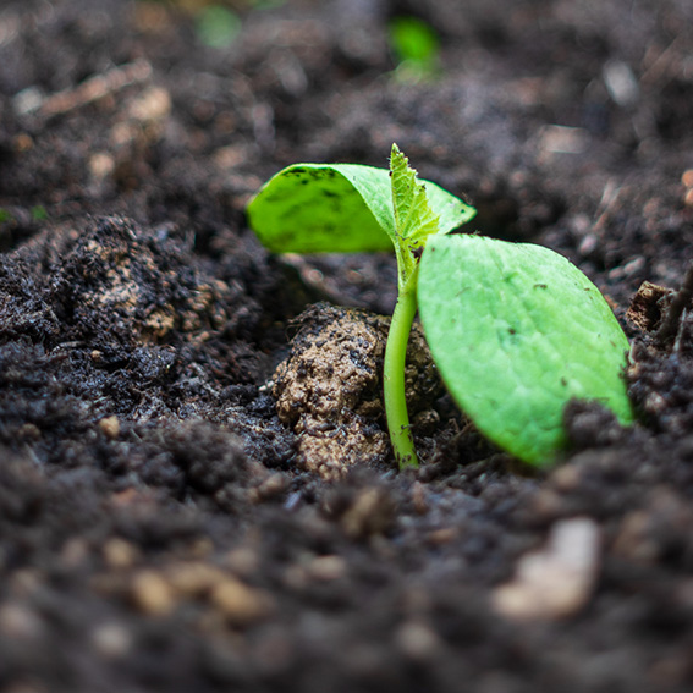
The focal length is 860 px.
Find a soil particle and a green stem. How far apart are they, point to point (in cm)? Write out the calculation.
Soil particle: pixel (345, 388), depth ~ 15.7 cm
Green stem: pixel (400, 375), depth ~ 15.0 cm
Gap across the image ~ 1.0 cm
Depth gap = 15.7 - 15.0 = 0.7 cm
Straight-line distance = sqrt(gap across the image**2 + depth gap**2) = sqrt(1.0**2 + 0.7**2) = 1.2 cm
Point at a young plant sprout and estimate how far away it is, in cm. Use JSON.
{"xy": [463, 302], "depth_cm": 13.5}
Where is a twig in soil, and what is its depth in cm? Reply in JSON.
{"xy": [83, 91], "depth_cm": 24.0}
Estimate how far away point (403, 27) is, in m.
0.32
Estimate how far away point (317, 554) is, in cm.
11.2
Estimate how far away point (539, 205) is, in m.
0.22
